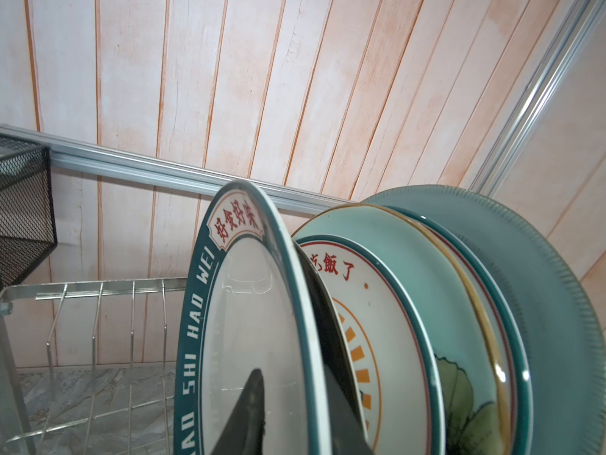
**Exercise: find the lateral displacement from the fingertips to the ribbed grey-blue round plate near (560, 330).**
137 millimeters to the right

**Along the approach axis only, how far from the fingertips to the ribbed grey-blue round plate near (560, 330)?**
approx. 30 millimeters

